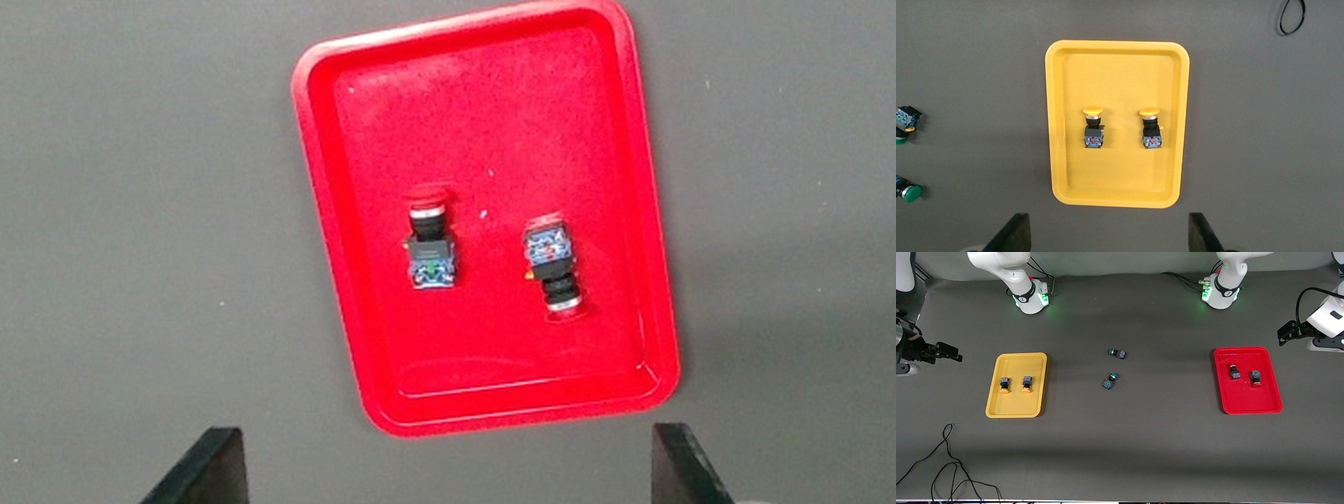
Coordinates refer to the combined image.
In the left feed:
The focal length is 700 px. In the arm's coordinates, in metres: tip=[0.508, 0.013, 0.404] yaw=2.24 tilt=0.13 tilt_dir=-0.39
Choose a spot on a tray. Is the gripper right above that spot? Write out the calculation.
Tray: at (509, 390)
Where the gripper would land: (542, 207)
Error right in the image ≈ -0.030 m
Error up in the image ≈ -0.159 m
Image right, in the arm's axes = (cos(yaw), sin(yaw)) = (cos(2.24), sin(2.24)) = (-0.620, 0.784)
Image up, in the arm's axes = (-sin(yaw), cos(yaw)) = (-0.784, -0.620)
Move = error right * image right + error up * image up = -0.030 * (-0.620, 0.784) + (-0.159) * (-0.784, -0.620) = (0.143, 0.075) m
Target = tip + move = (0.508, 0.013) + (0.143, 0.075) = (0.651, 0.088) m
Length of the move = sqrt(0.143^2 + 0.075^2) = 0.161 m
Lined up (within 0.02 m)? 0.161 >= 0.02, so no
